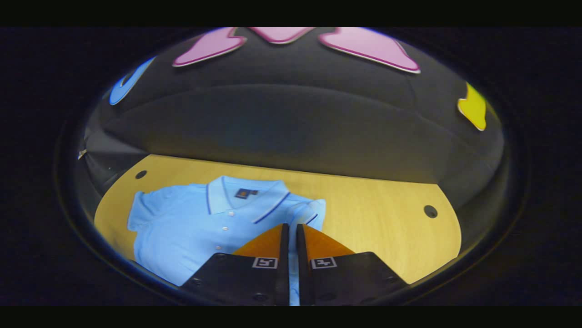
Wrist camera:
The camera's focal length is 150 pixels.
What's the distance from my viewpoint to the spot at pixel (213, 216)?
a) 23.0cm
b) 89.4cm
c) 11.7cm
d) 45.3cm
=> a) 23.0cm
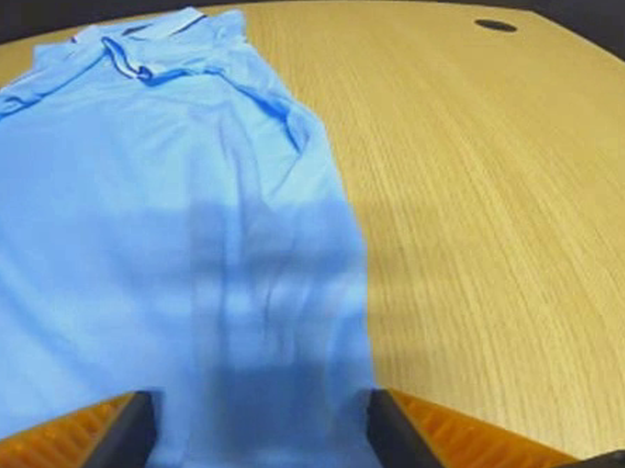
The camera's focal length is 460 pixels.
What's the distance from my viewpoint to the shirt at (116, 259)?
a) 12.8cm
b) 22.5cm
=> b) 22.5cm
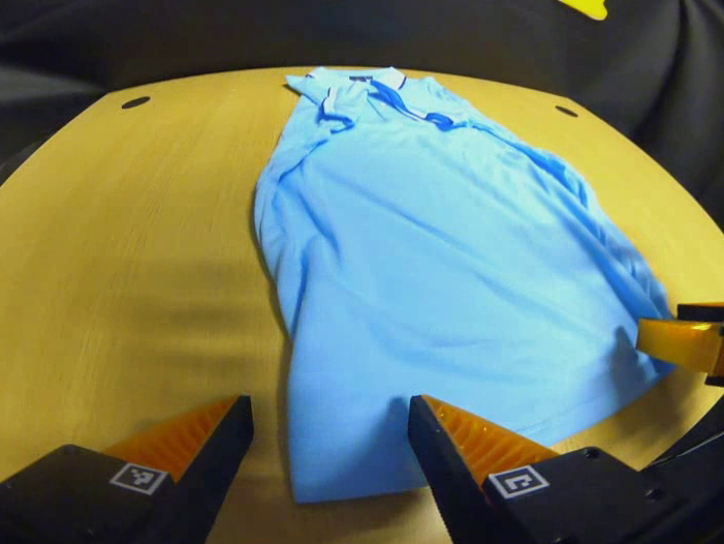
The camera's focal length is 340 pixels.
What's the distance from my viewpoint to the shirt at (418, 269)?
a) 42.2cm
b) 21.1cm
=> b) 21.1cm
